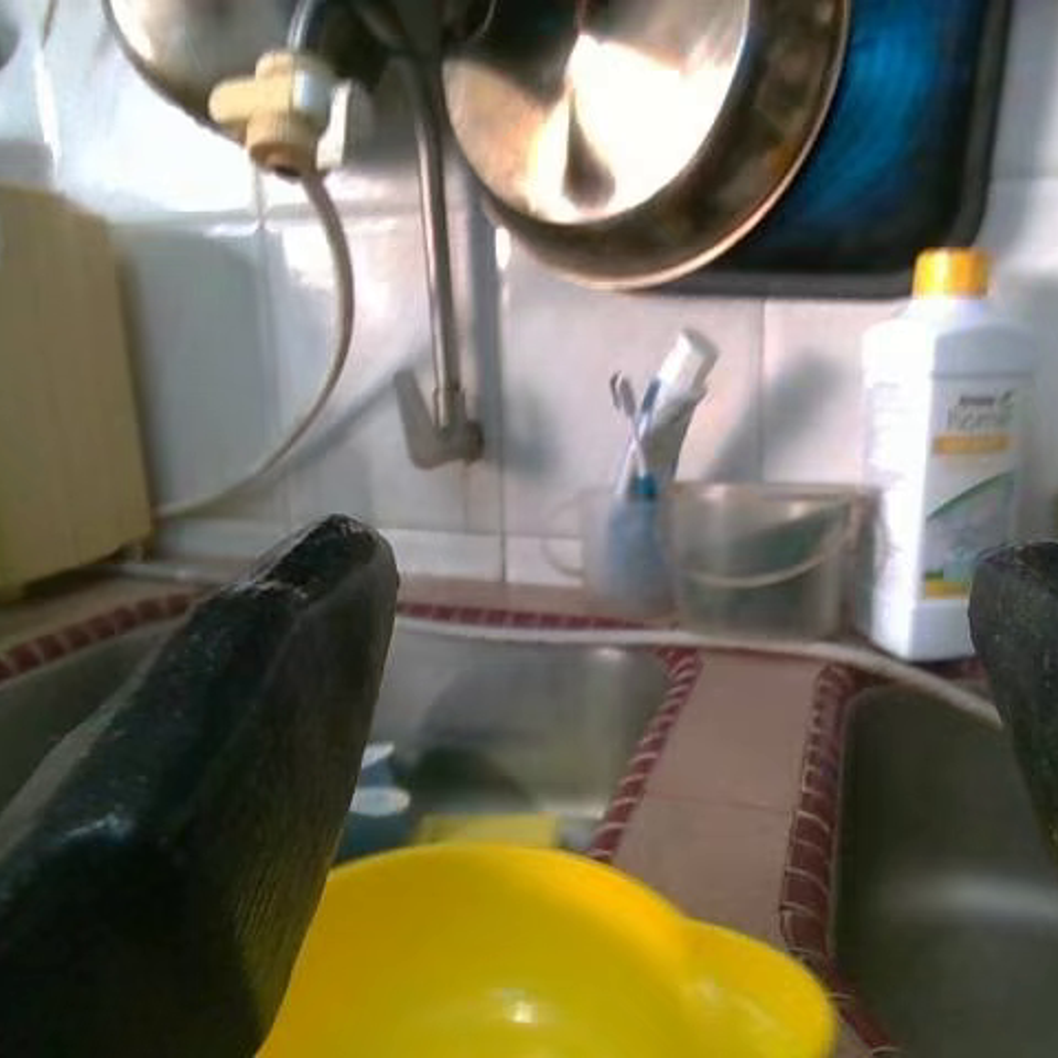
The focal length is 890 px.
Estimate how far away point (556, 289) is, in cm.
61.2
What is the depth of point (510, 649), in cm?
57.6
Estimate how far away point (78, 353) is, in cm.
64.4
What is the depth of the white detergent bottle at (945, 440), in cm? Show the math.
Physical size: about 22.2 cm
Edge pixels: (940, 658), (950, 250)
Size in the image = sqrt((950 - 940)^2 + (658 - 250)^2) = 408 px
Depth = focal length * physical size / size in the image = 890 * 22.2 / 408 = 48.4 cm
